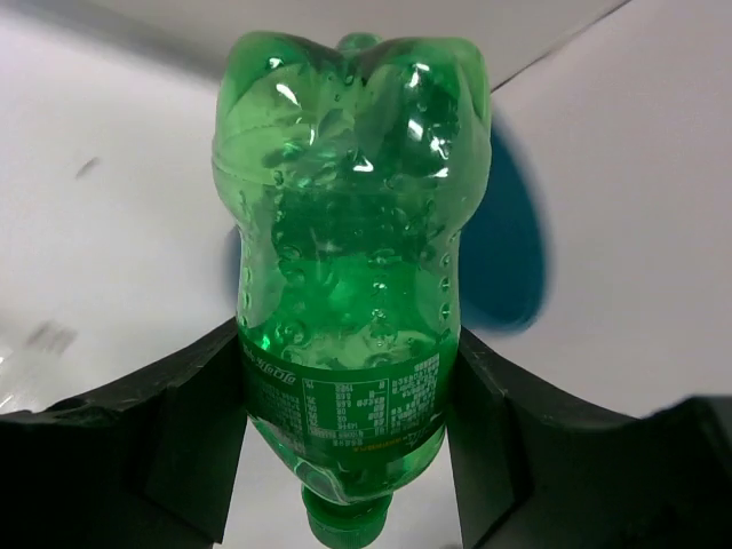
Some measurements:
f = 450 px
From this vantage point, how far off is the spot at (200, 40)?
21.7 inches

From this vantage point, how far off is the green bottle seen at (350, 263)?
4.1 inches

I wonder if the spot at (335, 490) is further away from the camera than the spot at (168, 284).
no

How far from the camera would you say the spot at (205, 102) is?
21.9 inches

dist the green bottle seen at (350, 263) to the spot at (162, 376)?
1.8 inches

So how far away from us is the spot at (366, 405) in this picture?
4.1 inches

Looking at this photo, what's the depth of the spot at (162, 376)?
3.6 inches

